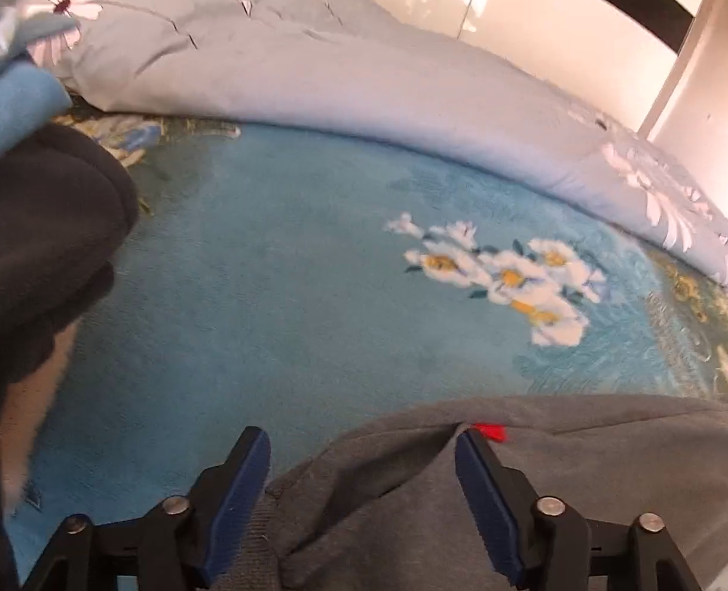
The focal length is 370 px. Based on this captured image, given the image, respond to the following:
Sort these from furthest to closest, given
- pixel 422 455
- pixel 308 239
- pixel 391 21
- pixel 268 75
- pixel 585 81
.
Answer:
pixel 585 81, pixel 391 21, pixel 268 75, pixel 308 239, pixel 422 455

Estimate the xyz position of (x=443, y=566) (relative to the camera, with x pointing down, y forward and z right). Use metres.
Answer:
(0.115, 0.121, 0.035)

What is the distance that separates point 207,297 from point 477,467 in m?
0.158

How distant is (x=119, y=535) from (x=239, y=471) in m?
0.038

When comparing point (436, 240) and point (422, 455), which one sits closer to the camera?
point (422, 455)

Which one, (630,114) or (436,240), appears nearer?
(436,240)

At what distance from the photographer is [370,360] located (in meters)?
0.189

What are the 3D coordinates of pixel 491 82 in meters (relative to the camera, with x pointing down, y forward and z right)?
(-0.295, 0.414, 0.173)

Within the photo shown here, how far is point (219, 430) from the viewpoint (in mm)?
146

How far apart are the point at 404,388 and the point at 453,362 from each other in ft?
0.123

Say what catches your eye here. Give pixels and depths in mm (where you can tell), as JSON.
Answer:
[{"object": "red tag", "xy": [489, 431]}, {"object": "grey sweatshirt", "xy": [412, 541], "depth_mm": 126}, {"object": "rolled pale-blue daisy quilt", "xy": [352, 71], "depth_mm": 333}]

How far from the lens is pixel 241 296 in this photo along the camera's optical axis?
0.191 m

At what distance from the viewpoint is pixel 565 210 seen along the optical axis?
14.03 inches

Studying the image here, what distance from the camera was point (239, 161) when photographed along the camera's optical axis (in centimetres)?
26.1

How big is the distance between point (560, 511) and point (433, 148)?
347 millimetres

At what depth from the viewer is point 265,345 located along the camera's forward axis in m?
0.178

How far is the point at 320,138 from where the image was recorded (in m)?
0.309

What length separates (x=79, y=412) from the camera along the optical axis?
126mm
